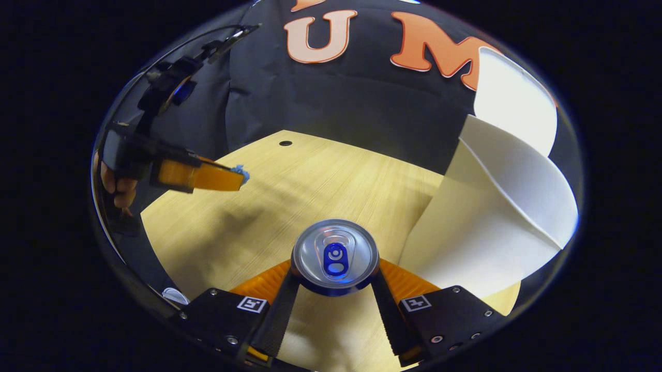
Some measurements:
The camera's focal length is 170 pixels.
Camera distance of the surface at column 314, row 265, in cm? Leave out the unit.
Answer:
10.3
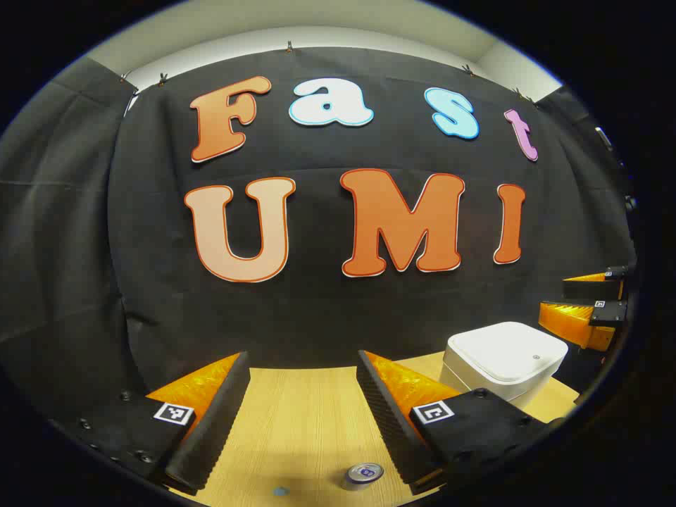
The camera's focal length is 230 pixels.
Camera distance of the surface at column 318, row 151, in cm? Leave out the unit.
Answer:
46.6
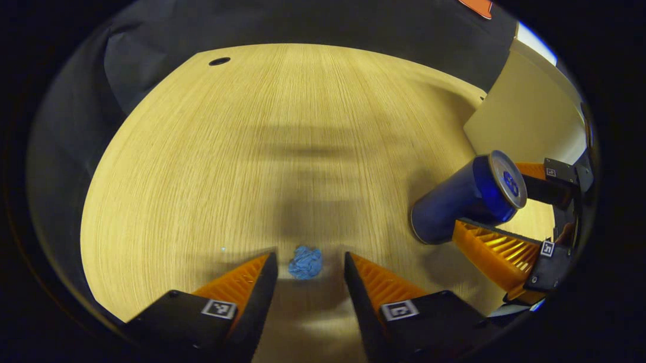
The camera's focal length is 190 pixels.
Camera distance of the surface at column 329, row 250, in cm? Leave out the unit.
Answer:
14.3
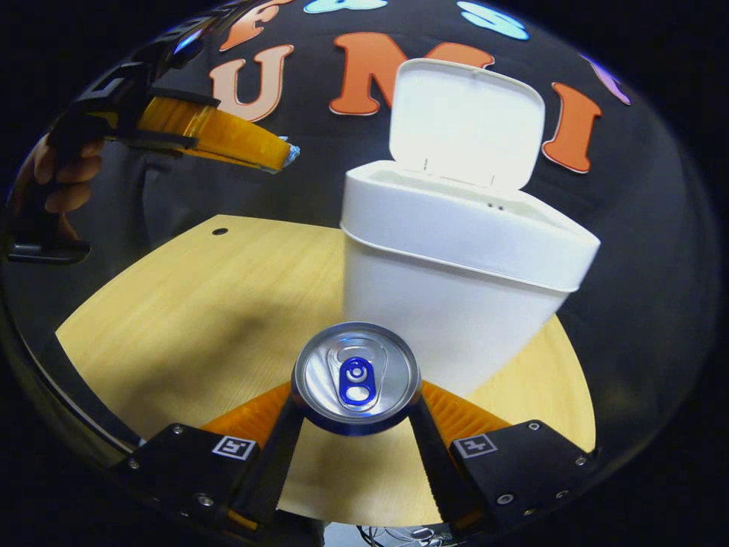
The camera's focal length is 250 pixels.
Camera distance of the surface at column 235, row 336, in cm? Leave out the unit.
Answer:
35.3
